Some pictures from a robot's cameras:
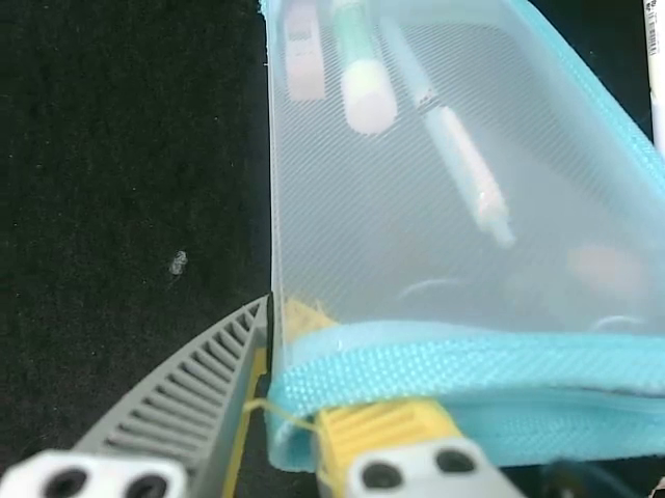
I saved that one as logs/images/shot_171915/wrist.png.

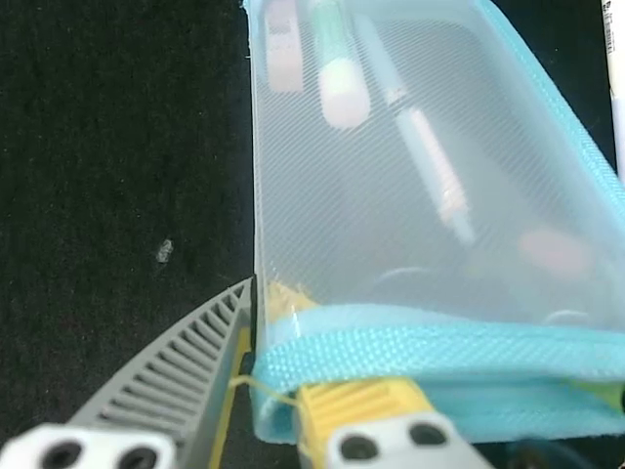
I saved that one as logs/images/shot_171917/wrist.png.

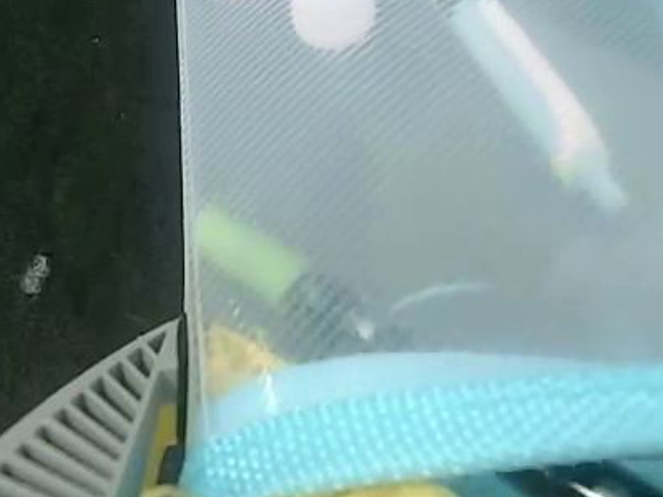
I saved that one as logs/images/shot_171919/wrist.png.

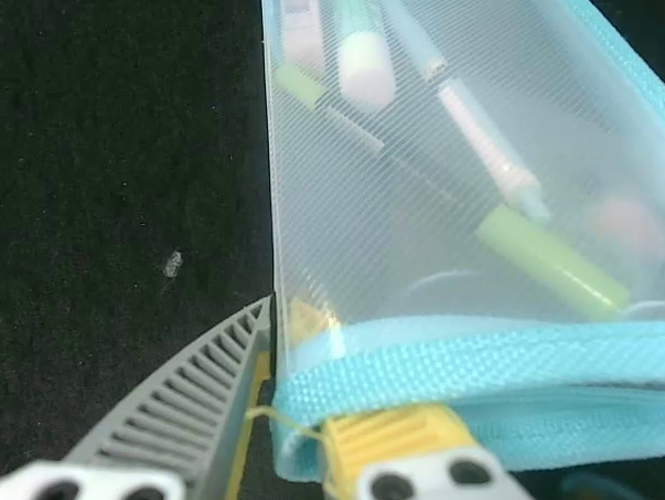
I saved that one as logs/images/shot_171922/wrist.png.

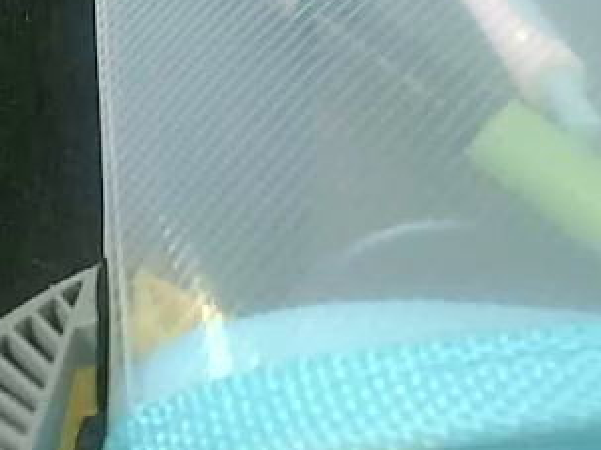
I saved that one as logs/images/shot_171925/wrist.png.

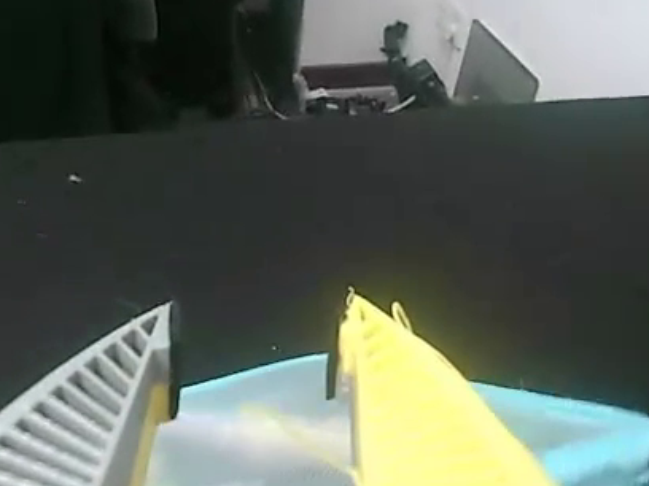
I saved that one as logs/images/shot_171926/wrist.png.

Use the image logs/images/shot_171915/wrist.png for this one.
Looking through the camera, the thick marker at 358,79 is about 207 mm away.
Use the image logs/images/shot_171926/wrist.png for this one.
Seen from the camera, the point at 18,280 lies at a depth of 411 mm.
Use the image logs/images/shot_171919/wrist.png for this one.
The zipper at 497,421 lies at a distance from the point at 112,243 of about 176 mm.
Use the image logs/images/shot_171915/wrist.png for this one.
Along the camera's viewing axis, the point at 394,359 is 90 mm out.
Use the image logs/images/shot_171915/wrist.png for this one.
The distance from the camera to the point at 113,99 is 248 mm.
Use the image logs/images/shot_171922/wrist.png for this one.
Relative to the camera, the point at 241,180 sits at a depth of 243 mm.
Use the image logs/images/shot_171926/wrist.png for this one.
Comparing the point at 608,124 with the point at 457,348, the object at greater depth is the point at 608,124.
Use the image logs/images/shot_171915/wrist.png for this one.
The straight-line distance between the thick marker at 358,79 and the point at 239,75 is 73 mm.
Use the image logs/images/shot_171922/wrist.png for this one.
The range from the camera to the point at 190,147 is 243 mm.
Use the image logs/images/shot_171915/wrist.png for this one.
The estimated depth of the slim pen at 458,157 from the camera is 193 mm.
